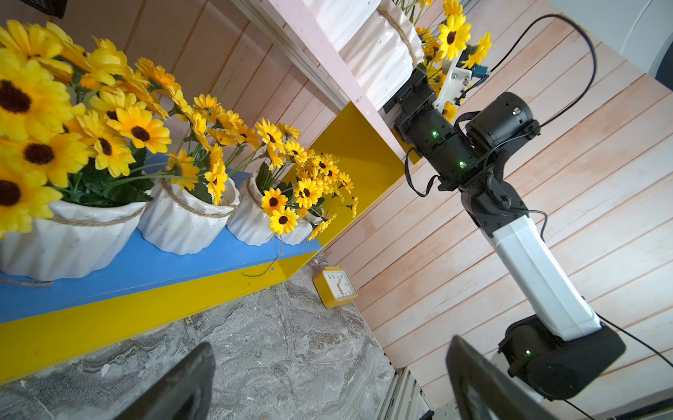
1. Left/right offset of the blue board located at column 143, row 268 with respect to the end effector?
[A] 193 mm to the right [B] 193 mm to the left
B
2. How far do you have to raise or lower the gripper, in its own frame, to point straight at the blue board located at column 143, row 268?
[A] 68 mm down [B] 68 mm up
A
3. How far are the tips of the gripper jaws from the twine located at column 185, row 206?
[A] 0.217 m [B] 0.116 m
A
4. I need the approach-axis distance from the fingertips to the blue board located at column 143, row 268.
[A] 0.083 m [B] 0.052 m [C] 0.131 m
C
